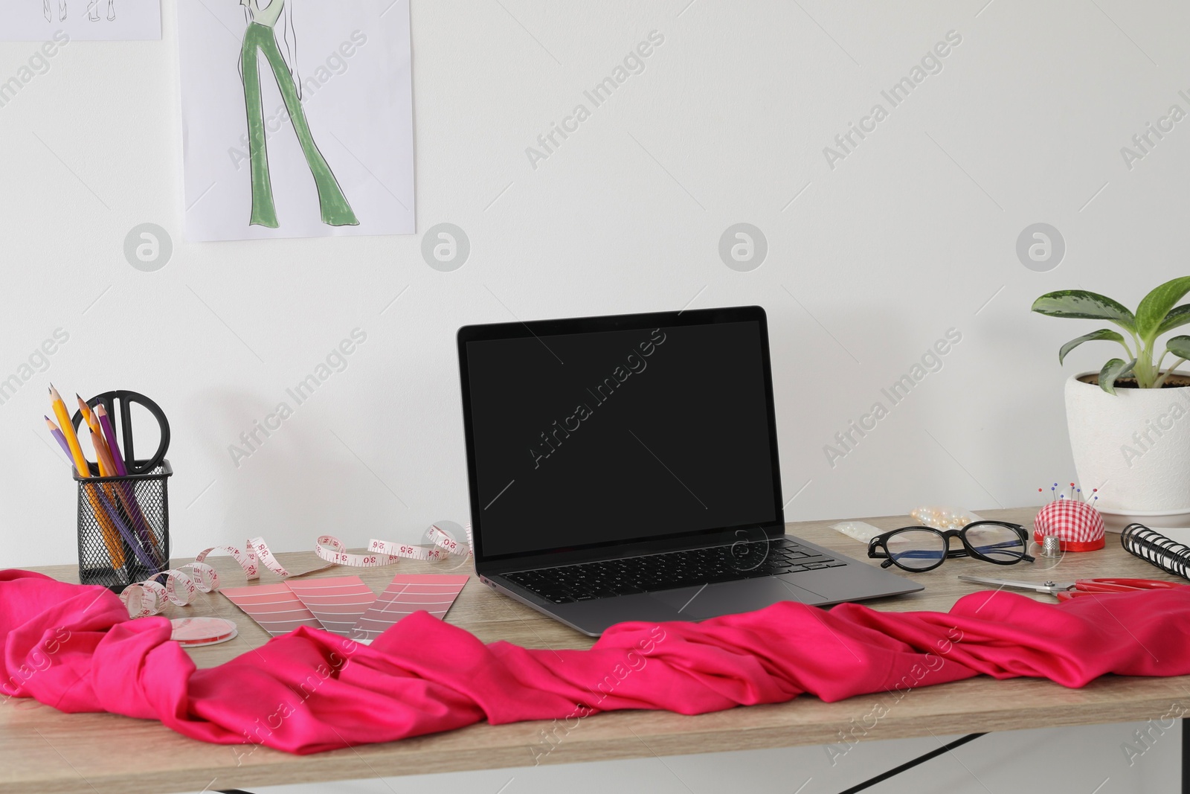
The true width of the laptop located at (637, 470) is 0.30m.
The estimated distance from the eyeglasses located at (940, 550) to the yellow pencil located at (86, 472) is 0.71m.
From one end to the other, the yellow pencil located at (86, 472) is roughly 0.16m.
